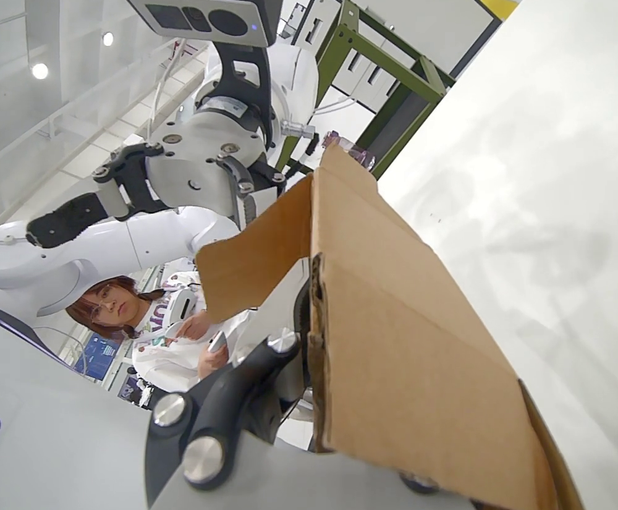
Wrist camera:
how far is it the spot at (612, 220) to the spot at (48, 60)
Give it in mm. A rough figure will do. Leave out the unit.
5964
As seen in the photo, which lies farther from the camera: the spot at (154, 321) or the spot at (612, 220)?
spot at (154, 321)
What's the camera depth reading for the spot at (48, 60)? Give it in mm. A rough figure will do. Leave out the unit.
3922
Say the depth of the spot at (552, 471). Give it in mm. A rough figure will do. Leave out the unit.
70
Can you see whether the spot at (54, 484) or the spot at (224, 102) is farther from the camera?
spot at (54, 484)
Distance between the spot at (224, 102) and the spot at (552, 471) please
Give it in mm. A rough figure will do. Leave out the unit.
254
